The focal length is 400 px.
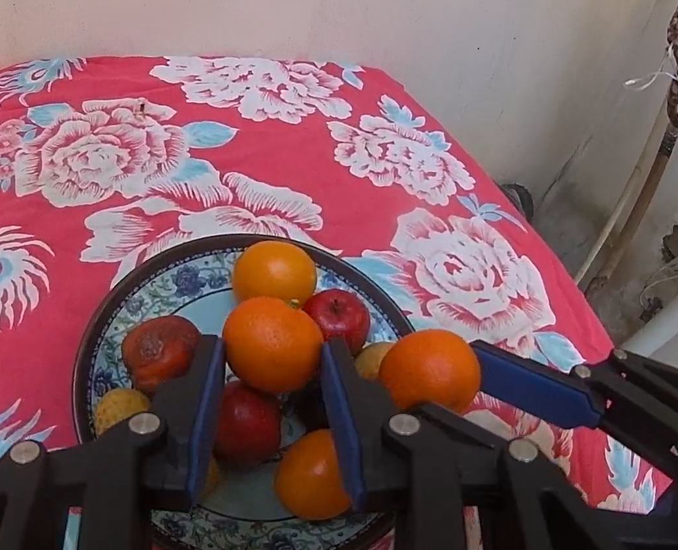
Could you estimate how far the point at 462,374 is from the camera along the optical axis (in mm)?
123

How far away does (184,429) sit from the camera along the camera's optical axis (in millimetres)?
76

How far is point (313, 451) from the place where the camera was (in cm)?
12.4

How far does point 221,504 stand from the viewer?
0.124 m

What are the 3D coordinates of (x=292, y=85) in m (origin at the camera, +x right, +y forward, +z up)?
(-0.037, 0.329, 0.170)

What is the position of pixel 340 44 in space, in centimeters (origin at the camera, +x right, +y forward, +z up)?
(1.0, 37.5, 24.3)

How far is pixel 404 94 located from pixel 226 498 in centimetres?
40.4

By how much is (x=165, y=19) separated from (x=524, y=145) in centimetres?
71.8

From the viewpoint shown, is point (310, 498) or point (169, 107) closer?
point (310, 498)

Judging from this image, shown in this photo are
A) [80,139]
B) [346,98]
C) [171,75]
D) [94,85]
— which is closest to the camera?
[80,139]

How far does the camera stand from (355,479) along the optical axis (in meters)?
0.073

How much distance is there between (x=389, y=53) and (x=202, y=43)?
218mm

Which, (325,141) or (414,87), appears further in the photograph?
(414,87)

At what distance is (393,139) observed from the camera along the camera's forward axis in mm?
326

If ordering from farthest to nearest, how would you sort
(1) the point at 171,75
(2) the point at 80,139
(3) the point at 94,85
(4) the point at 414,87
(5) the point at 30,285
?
(4) the point at 414,87, (1) the point at 171,75, (3) the point at 94,85, (2) the point at 80,139, (5) the point at 30,285

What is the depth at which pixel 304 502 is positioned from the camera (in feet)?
0.384

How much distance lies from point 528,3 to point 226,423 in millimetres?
620

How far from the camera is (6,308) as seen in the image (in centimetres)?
13.2

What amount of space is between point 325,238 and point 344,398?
0.143 meters

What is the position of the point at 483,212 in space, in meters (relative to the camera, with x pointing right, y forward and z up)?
(0.118, 0.305, 0.048)

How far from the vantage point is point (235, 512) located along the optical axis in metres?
0.124

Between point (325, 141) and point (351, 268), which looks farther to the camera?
point (325, 141)

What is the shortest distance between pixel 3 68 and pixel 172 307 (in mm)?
279
